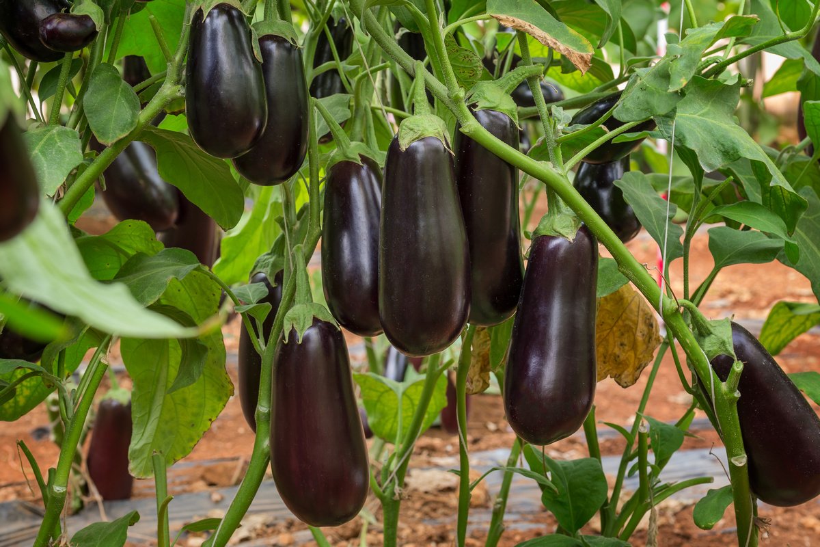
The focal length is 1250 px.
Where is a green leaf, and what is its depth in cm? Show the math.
Pixel: (160, 375)
Opposite edges: (152, 475), (201, 273)
Size in the image = sqrt((201 - 152)^2 + (475 - 273)^2) = 208 px
Physical size ≈ 21.1 cm
Distance from the camera = focal length * physical size / size in the image = 1250 * 21.1 / 208 = 126.8 cm
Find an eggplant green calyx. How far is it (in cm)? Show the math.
Pixel: (303, 303)
Opposite edges: (300, 245), (301, 342)
Size in the image = sqrt((301 - 300)^2 + (342 - 245)^2) = 97 px
Physical size ≈ 7.8 cm
Distance from the camera = focal length * physical size / size in the image = 1250 * 7.8 / 97 = 100.5 cm
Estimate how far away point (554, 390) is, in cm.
93.5
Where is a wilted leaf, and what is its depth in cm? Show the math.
Pixel: (624, 336)
Opposite edges: (622, 386), (627, 284)
Size in the image = sqrt((627 - 622)^2 + (386 - 284)^2) = 102 px
Physical size ≈ 10.0 cm
Distance from the camera = focal length * physical size / size in the image = 1250 * 10.0 / 102 = 122.5 cm
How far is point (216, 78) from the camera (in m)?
0.90
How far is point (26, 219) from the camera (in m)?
0.59
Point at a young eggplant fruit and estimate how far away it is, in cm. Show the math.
Pixel: (421, 250)
Opposite edges: (405, 120), (425, 353)
Size in the image = sqrt((425 - 405)^2 + (353 - 120)^2) = 234 px
Physical size ≈ 16.9 cm
Distance from the camera = focal length * physical size / size in the image = 1250 * 16.9 / 234 = 90.3 cm
